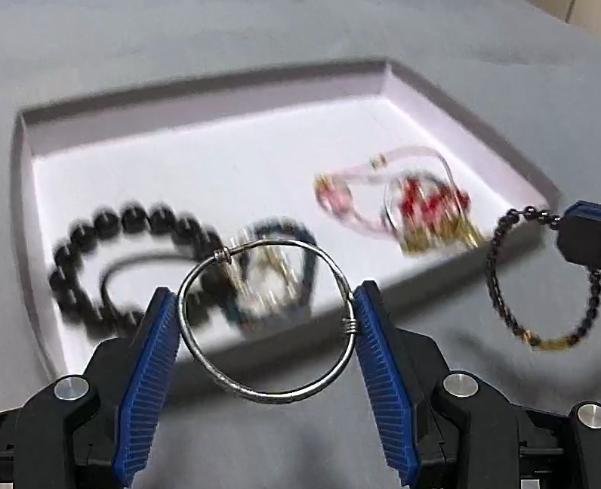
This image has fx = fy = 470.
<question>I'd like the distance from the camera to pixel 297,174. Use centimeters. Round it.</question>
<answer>Roughly 29 centimeters.</answer>
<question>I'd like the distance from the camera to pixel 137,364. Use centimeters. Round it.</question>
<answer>Roughly 9 centimeters.</answer>
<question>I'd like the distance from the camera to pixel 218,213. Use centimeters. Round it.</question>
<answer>Roughly 25 centimeters.</answer>
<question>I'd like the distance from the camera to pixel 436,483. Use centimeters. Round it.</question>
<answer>Roughly 7 centimeters.</answer>
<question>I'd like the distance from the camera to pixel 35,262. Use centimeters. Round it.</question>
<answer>Roughly 19 centimeters.</answer>
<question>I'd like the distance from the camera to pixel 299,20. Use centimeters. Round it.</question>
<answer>Roughly 51 centimeters.</answer>
